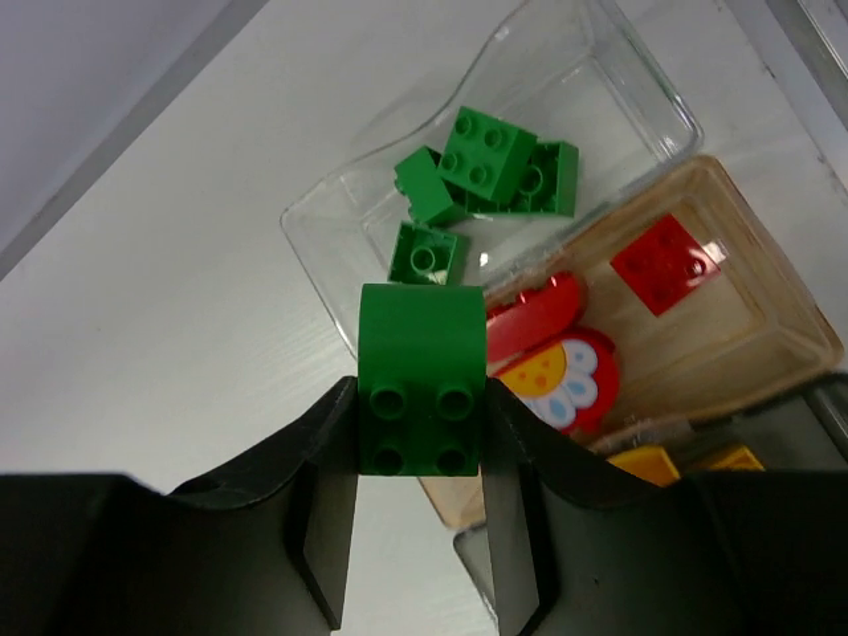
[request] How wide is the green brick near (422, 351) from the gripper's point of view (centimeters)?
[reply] 3.1 centimetres
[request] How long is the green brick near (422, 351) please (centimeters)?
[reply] 4.9 centimetres
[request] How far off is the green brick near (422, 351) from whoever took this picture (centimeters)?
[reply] 12.6 centimetres
